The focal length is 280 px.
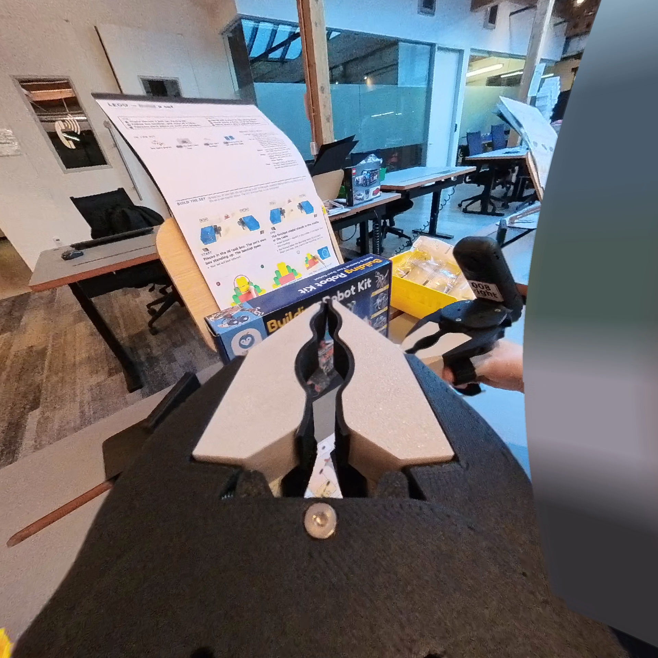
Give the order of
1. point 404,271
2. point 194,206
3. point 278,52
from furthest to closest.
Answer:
point 278,52, point 404,271, point 194,206

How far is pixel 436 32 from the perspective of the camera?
190.30 inches

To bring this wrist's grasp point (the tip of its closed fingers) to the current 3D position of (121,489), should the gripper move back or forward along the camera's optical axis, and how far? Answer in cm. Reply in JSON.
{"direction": "back", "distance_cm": 9.4}

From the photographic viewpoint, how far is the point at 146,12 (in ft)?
10.024

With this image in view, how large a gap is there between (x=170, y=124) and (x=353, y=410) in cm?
57.6

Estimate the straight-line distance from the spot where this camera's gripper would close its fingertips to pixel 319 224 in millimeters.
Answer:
468

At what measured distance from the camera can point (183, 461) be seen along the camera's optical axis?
6.4 cm

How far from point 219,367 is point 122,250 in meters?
1.285

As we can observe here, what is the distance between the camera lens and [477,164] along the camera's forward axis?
160.20 inches

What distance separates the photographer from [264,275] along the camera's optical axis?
1.639 feet

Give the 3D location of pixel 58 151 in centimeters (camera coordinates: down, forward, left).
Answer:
(-195.5, 305.0, 298.9)

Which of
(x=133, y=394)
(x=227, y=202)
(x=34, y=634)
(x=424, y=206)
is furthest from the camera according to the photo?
(x=424, y=206)

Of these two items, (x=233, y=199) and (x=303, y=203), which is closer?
(x=233, y=199)

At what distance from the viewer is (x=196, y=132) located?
1.498ft

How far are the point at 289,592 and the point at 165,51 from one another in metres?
5.011

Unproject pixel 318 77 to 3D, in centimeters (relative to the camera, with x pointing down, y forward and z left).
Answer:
(-238.8, 262.3, 10.3)

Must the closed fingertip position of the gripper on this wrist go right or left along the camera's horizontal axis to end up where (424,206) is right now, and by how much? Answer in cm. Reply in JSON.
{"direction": "right", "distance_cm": 163.3}

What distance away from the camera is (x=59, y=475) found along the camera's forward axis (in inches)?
18.04

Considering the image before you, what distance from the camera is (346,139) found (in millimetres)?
1683

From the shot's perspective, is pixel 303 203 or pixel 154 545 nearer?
pixel 154 545

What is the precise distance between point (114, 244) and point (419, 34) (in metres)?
6.076

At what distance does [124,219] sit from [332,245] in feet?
6.598

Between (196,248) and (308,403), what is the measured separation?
0.424 meters

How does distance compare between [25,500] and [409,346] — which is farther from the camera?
[25,500]

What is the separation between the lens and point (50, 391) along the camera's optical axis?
1.760m

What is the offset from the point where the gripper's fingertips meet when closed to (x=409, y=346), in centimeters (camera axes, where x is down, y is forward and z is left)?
(3.4, 16.3, -9.2)

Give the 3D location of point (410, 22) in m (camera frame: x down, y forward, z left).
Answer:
(-4.969, 4.480, -1.326)
